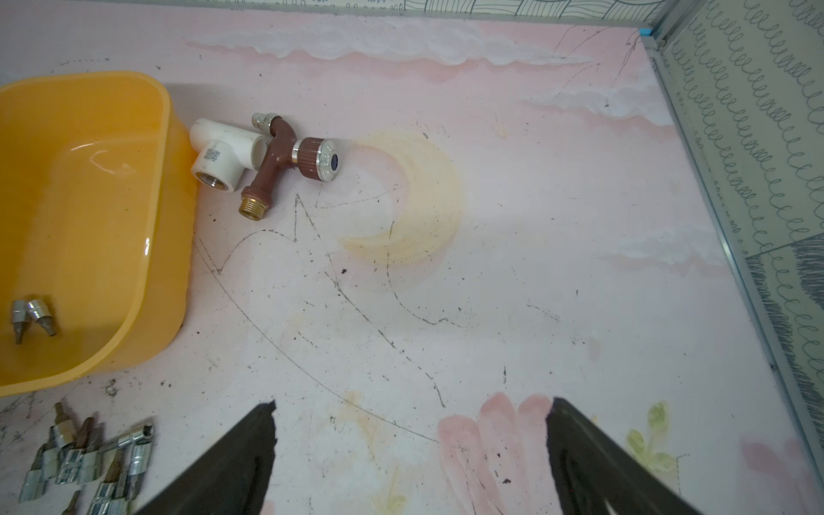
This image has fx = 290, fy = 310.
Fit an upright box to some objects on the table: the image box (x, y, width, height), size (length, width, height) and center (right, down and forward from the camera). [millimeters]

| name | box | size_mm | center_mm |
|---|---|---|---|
| brown faucet | [239, 113, 100, 108] | [107, 89, 39] | [-118, -88, 284] |
| white pipe fitting | [190, 118, 77, 74] | [63, 55, 38] | [-180, -86, 280] |

